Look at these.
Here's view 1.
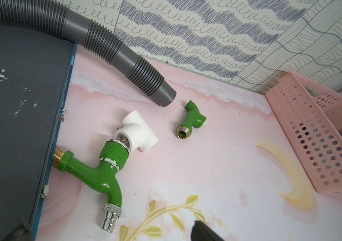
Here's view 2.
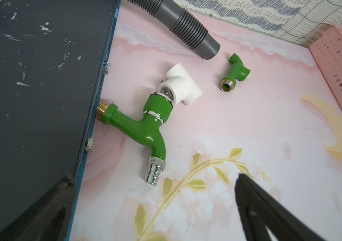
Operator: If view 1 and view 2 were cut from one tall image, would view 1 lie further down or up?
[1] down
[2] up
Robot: 2
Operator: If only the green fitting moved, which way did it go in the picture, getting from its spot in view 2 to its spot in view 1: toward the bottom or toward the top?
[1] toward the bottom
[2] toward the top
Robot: 1
